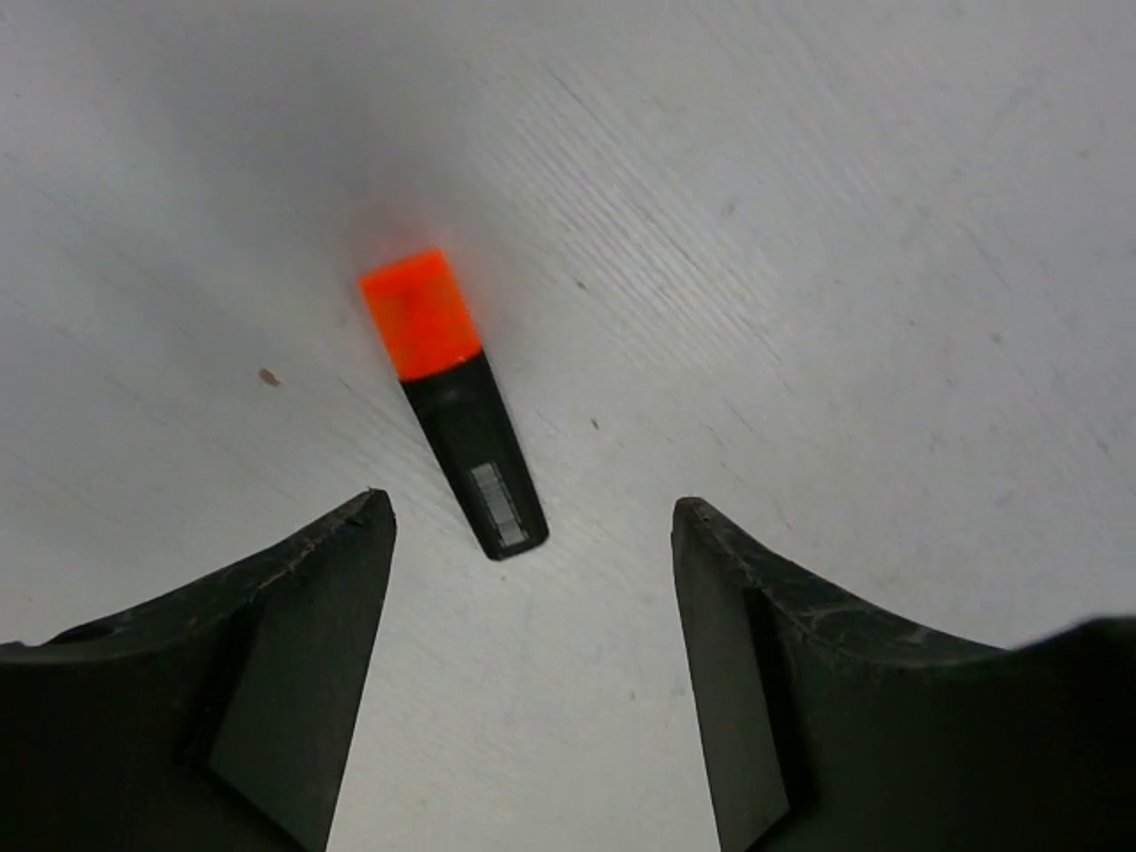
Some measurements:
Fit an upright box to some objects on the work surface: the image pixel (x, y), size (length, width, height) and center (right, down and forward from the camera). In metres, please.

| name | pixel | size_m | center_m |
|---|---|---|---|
| orange and black highlighter | [421, 316] | [0.101, 0.026, 0.017] | [-0.032, -0.003, 0.221] |

